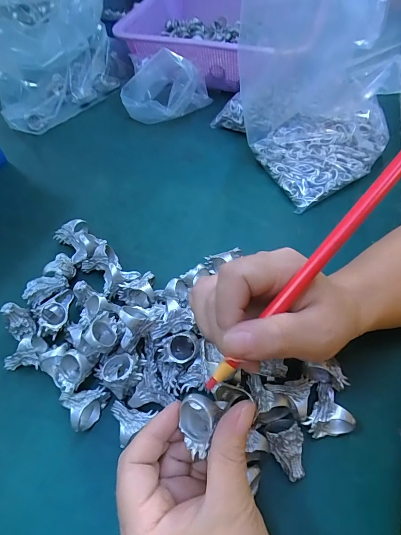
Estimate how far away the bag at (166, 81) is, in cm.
46.1
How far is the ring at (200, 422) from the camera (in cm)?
18.3
